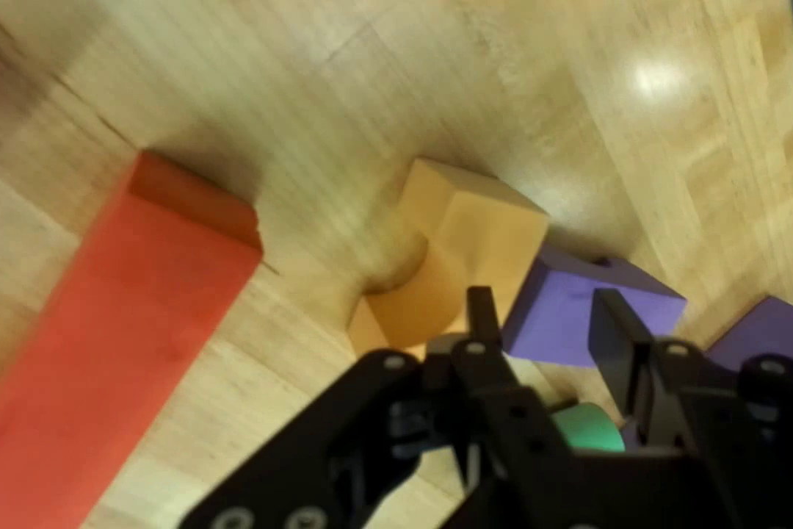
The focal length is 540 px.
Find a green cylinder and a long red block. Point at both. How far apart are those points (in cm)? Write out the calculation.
Green cylinder: pixel (589, 428), depth ≈ 25.6 cm
Long red block: pixel (128, 317), depth ≈ 13.8 cm
Offset in the image plane ≈ 16.2 cm
Depth offset = 25.6 - 13.8 = 11.8 cm
Total distance = √(offset in the image plane² + depth offset²) = √(16.2² + 11.8²) = 20.0 cm
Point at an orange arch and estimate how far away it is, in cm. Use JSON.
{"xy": [487, 228], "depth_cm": 16.6}
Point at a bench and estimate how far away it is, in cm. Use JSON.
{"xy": [332, 88], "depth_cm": 16.7}
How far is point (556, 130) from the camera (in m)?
0.204
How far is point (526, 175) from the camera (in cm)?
20.9
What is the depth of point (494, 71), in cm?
18.4
